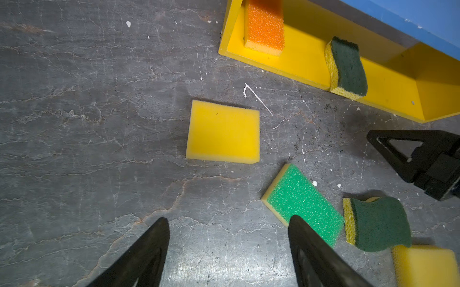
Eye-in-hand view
If the gripper fingers can only open to 0.2 m, is the yellow foam sponge located at (224, 134) too wide to fit between them? -> no
In the wrist camera's frame, what's the left/right, up/down and forward/back translation from the bright green rectangular sponge located at (291, 197) to the yellow foam sponge located at (224, 134)? No need to be exact. -> left by 0.10 m, up by 0.09 m, back by 0.02 m
quick one: in the image, would the orange sponge located at (264, 23) go down or up to get to the bright green rectangular sponge located at (291, 197)? -> down
